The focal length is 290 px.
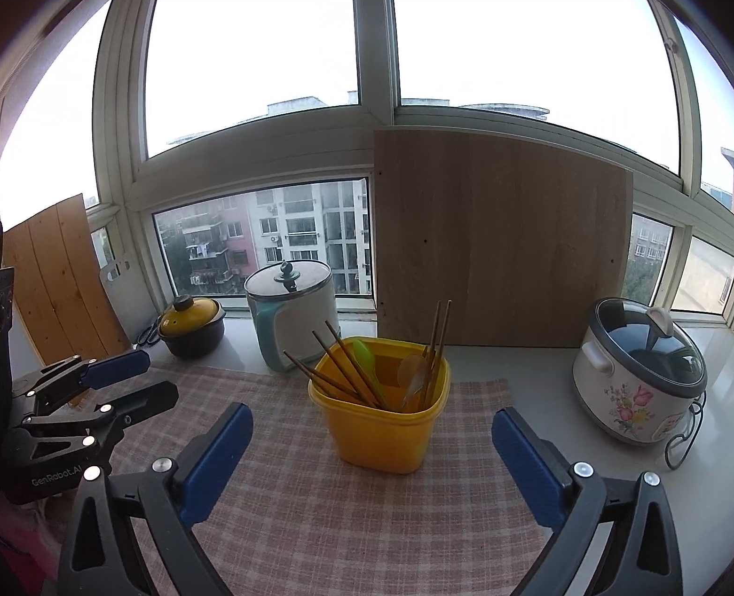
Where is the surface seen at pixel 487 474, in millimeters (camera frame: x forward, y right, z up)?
(306, 161, -231)

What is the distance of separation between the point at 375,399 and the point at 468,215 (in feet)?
1.152

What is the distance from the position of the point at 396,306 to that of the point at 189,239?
609 millimetres

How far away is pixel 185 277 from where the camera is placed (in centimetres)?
76.1

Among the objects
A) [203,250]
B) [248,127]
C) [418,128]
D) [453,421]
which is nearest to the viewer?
[453,421]

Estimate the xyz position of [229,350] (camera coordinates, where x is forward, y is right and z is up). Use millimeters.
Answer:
(587, -307, -112)

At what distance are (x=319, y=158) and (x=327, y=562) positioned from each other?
63.7cm

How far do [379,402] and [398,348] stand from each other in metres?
0.072

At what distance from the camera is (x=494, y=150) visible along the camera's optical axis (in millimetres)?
433

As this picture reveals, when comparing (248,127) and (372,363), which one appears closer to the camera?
(372,363)

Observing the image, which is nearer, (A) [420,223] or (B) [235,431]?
(B) [235,431]

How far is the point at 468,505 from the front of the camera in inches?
10.67

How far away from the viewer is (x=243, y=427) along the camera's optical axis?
9.8cm

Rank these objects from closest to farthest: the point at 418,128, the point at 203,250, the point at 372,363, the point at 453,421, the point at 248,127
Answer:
the point at 372,363, the point at 453,421, the point at 418,128, the point at 248,127, the point at 203,250

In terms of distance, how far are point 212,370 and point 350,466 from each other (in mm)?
356

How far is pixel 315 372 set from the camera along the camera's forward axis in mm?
303

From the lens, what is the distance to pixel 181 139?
1.751 feet

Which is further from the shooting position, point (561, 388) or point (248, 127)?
point (248, 127)

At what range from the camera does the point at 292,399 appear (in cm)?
45.5

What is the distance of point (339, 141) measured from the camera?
1.609 feet

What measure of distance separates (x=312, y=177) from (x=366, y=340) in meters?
0.382

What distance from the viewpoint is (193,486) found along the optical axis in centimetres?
5.8

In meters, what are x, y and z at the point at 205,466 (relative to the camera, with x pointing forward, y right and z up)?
(0.068, -0.050, -0.051)
